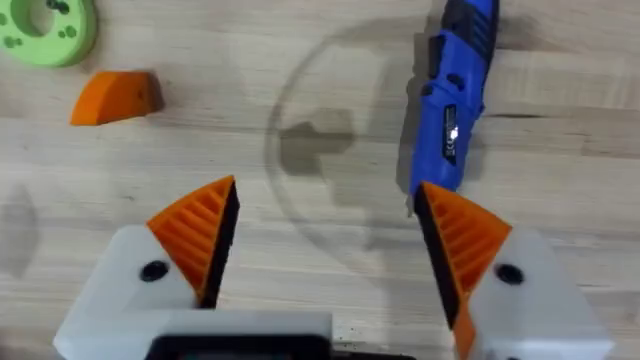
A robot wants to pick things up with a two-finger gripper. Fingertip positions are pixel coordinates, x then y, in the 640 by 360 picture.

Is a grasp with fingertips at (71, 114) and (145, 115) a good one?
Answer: Yes

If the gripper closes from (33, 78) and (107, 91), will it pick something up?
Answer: No

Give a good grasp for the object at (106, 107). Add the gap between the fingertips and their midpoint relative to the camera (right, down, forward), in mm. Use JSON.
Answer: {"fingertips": [[66, 60], [140, 140]], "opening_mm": 80, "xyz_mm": [-176, -58, 292]}

